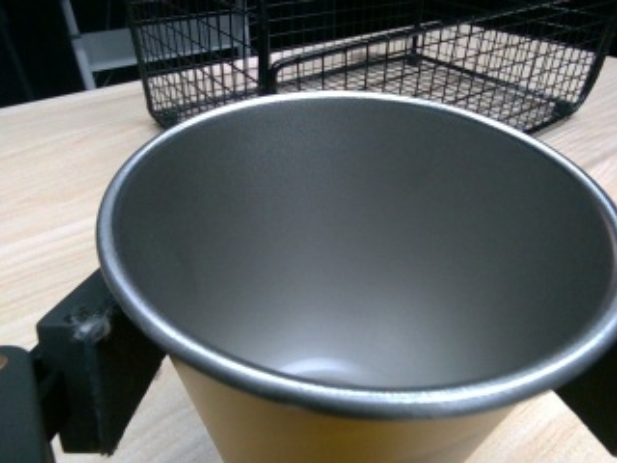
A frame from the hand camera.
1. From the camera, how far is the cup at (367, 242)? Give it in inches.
Relative to the camera, the cup at (367, 242) sits at a depth of 4.5 in.
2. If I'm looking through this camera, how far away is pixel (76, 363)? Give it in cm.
Looking through the camera, pixel (76, 363) is about 6.2 cm away.
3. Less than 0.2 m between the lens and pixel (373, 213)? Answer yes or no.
Yes
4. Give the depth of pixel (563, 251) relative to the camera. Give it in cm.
The distance between the lens and pixel (563, 251) is 7.5 cm.
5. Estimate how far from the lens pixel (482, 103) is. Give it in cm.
In this image, the depth of pixel (482, 103) is roughly 39.8 cm.
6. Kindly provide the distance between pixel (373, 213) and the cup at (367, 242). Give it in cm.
The distance from pixel (373, 213) to the cup at (367, 242) is 0.9 cm.
